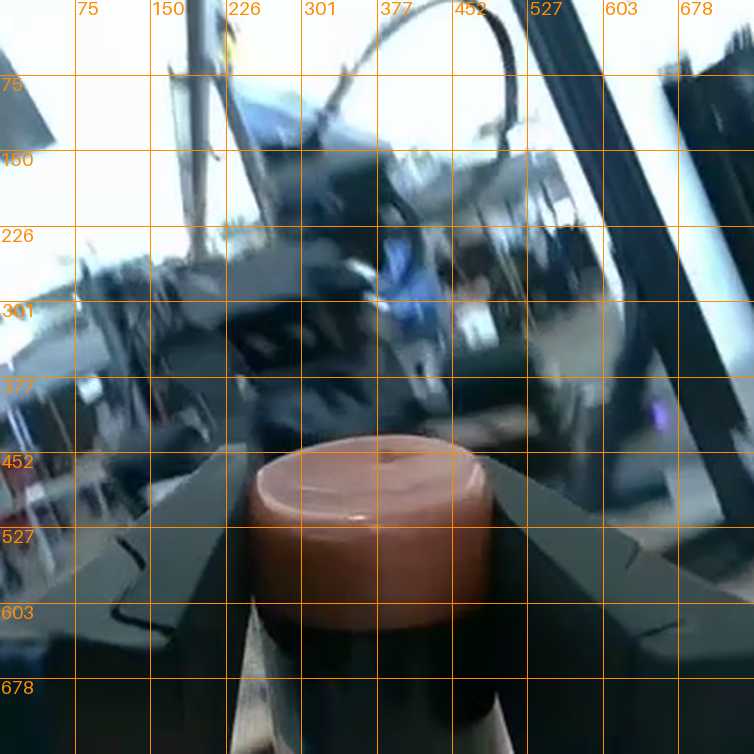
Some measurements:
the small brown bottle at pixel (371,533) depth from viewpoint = 3.2 in.
